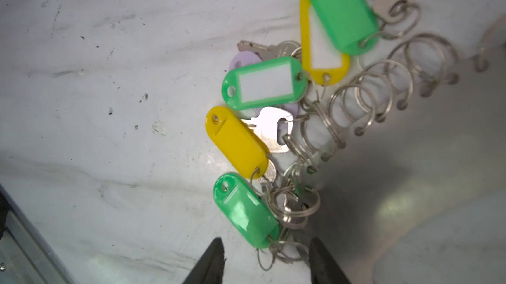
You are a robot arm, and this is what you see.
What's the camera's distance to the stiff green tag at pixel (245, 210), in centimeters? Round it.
11 centimeters from the camera.

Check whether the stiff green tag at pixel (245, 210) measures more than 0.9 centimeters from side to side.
Yes

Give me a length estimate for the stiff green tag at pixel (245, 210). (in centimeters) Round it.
close to 5 centimeters

